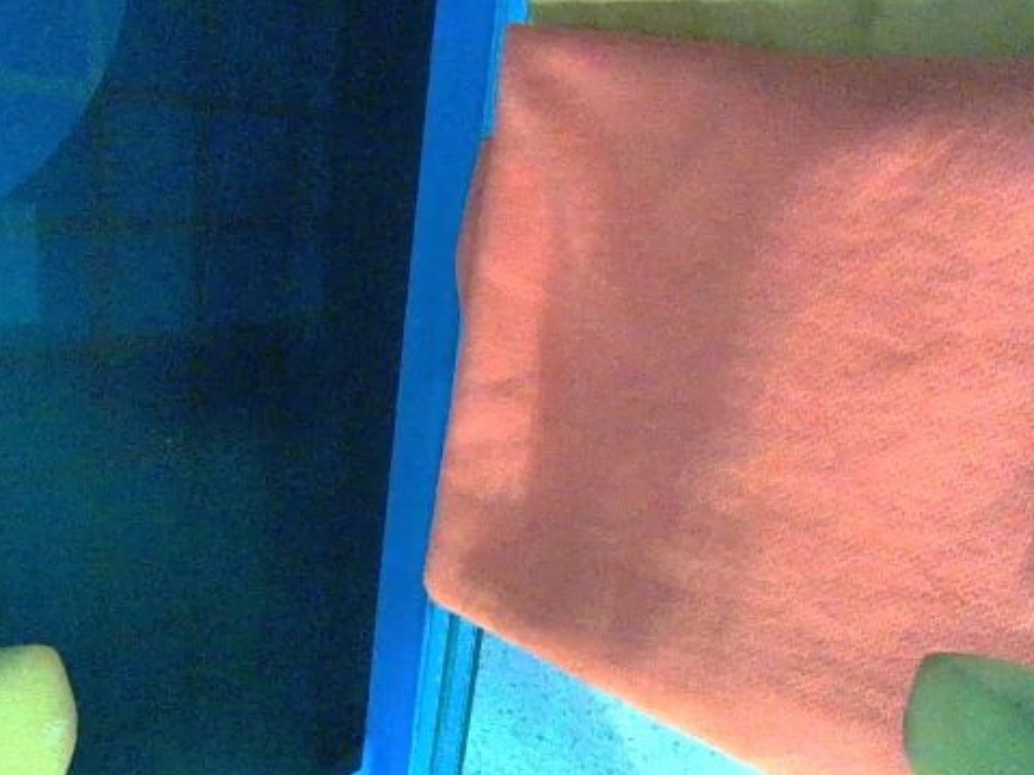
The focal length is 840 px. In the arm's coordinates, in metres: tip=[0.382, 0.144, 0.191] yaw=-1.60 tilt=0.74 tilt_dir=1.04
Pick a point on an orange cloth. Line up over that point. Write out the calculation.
Orange cloth: pixel (806, 424)
Where the gripper would land: (844, 472)
Gap right in the image ~ -0.008 m
Gap up in the image ~ 0.011 m
Image right, in the arm's axes = (cos(yaw), sin(yaw)) = (cos(-1.60), sin(-1.60)) = (-0.029, -1.000)
Image up, in the arm's axes = (-sin(yaw), cos(yaw)) = (1.000, -0.029)
Move = gap right * image right + gap up * image up = -0.008 * (-0.029, -1.000) + 0.011 * (1.000, -0.029) = (0.011, 0.008) m
Goal = tip + move = (0.382, 0.144) + (0.011, 0.008) = (0.393, 0.152) m
Length of the move = sqrt(0.011**2 + 0.008**2) = 0.014 m
Already lined up (within 0.02 m)? 0.014 < 0.02, so yes
